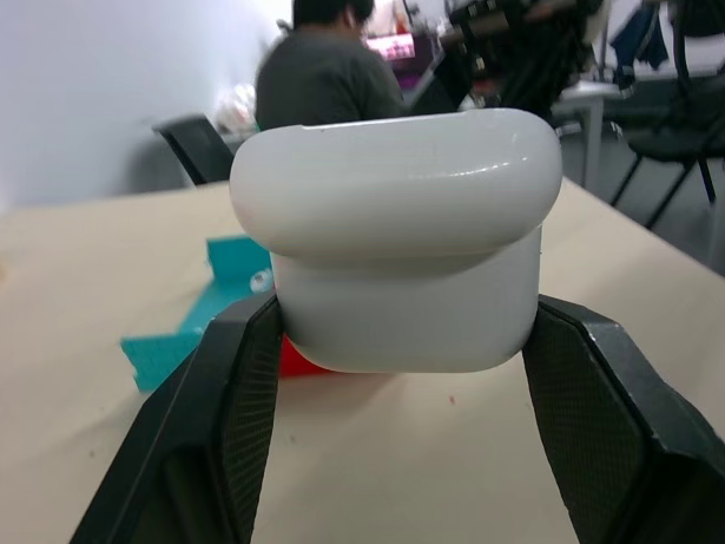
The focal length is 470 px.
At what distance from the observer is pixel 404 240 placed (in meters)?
0.075

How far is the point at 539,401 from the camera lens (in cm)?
8.8

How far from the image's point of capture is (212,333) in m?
0.076

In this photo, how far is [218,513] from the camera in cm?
6.3

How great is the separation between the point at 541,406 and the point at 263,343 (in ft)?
0.173

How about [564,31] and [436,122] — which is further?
[564,31]

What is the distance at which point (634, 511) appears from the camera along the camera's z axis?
6.0cm

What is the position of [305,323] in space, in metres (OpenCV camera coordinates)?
(-0.011, 0.010, 0.091)

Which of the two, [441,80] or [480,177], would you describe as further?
[441,80]

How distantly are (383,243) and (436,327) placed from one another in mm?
19

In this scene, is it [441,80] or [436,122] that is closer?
[436,122]

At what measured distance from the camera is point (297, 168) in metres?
0.076

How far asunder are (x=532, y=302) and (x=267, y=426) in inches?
2.05

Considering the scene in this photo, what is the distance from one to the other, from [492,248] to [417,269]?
0.53 inches

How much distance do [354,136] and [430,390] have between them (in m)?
0.220

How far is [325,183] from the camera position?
2.91 inches

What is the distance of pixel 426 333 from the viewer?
0.278 ft

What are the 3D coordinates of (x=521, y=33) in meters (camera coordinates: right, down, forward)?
(0.073, -0.110, 0.213)

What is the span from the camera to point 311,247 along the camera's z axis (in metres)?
0.079

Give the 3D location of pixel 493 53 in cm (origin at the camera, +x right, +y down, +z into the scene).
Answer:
(6.2, -10.4, 22.1)

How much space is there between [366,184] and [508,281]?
0.098ft
